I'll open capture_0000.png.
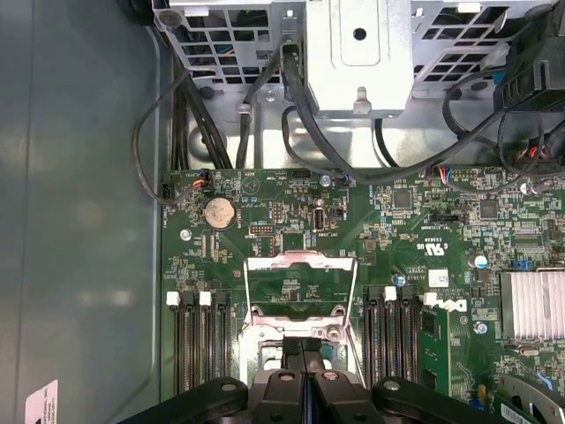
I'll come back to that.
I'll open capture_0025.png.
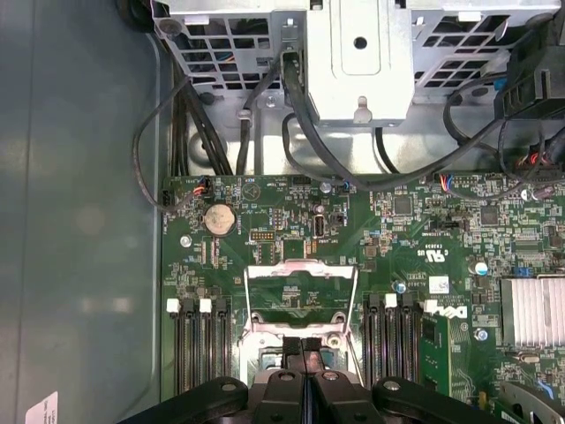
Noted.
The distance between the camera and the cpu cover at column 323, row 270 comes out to 232 mm.
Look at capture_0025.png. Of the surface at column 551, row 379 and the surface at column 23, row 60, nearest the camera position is the surface at column 23, row 60.
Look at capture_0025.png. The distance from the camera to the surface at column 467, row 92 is 253 mm.
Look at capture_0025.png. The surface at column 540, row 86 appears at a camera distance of 164 mm.
